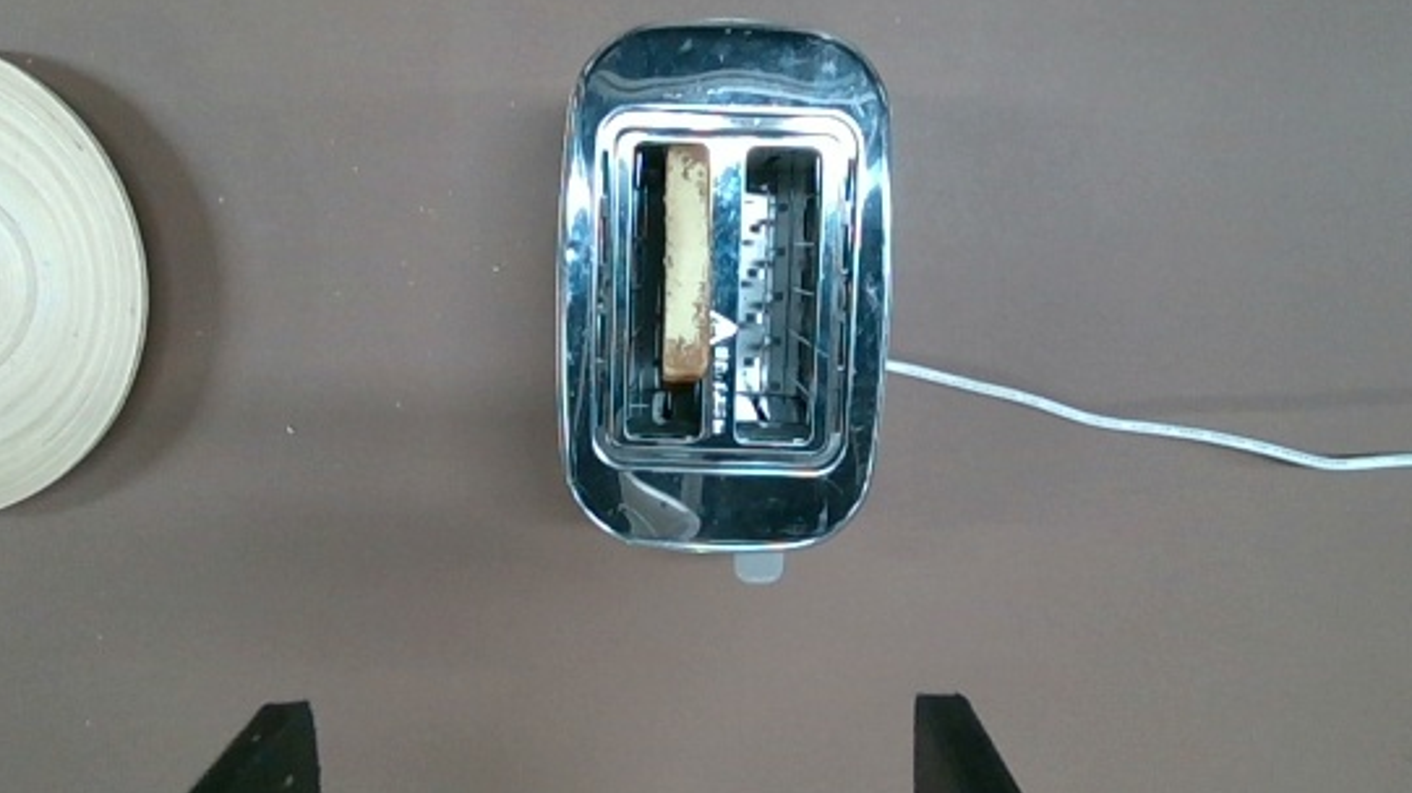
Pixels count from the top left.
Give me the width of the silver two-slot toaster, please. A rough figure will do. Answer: 6 inches
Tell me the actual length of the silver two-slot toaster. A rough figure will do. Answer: 10 inches
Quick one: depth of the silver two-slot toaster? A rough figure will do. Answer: 19 inches
